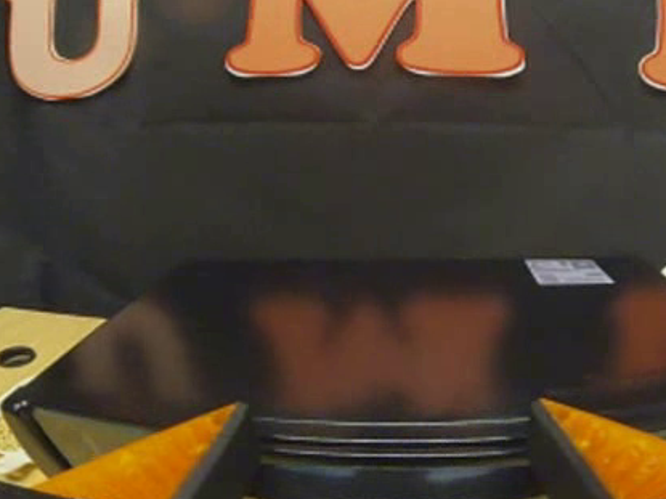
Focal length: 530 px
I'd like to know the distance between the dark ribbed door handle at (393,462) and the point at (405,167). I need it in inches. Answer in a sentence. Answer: I'd say 23.0 inches.
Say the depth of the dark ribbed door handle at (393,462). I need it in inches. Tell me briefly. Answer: Estimated at 6.5 inches.
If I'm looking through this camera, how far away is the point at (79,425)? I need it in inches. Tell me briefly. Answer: About 7.4 inches.
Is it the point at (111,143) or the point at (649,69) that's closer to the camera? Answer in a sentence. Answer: The point at (649,69) is closer.
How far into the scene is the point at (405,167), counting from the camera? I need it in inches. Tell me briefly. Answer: About 27.7 inches from the camera.
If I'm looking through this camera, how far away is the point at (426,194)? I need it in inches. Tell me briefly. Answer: Somewhere near 28.0 inches.
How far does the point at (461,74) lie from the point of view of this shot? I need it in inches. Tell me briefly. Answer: Approximately 25.5 inches.
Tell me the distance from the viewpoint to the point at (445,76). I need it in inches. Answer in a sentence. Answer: I'd say 25.7 inches.
